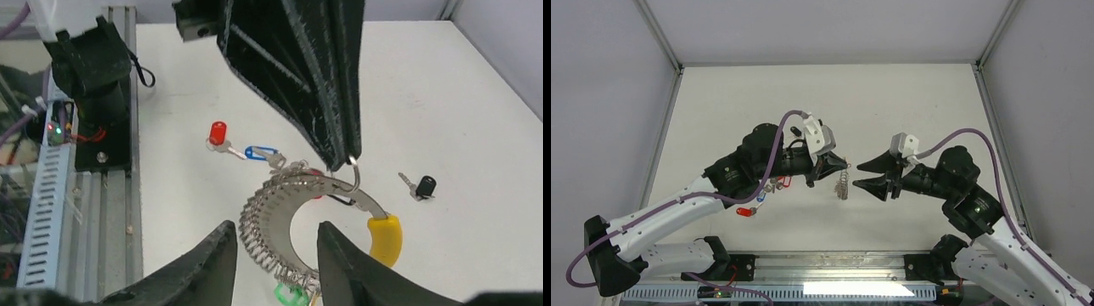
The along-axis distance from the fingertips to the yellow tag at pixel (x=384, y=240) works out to 2.4 cm.
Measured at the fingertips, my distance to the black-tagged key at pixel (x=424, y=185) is 43.2 cm.
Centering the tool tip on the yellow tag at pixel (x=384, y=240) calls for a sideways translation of 5.9 cm to the right.
